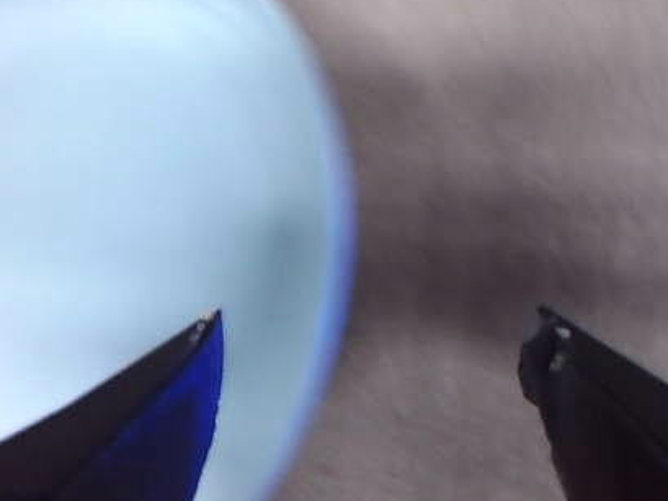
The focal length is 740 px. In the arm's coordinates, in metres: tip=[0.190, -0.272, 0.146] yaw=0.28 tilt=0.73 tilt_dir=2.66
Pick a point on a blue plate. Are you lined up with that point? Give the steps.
Blue plate: at (57, 203)
Spot straight below the gripper: (610, 304)
Offset right in the image ≈ -0.159 m
Offset up in the image ≈ 0.036 m
Image right, in the arm's axes = (cos(yaw), sin(yaw)) = (cos(0.28), sin(0.28)) = (0.961, 0.276)
Image up, in the arm's axes = (-sin(yaw), cos(yaw)) = (-0.276, 0.961)
Move = offset right * image right + offset up * image up = -0.159 * (0.961, 0.276) + 0.036 * (-0.276, 0.961) = (-0.163, -0.009) m
Goal = tip + move = (0.190, -0.272) + (-0.163, -0.009) = (0.027, -0.281) m
Length of the move = sqrt((-0.163)^2 + (-0.009)^2) = 0.163 m
Lined up (within 0.02 m)? 0.163 >= 0.02, so no
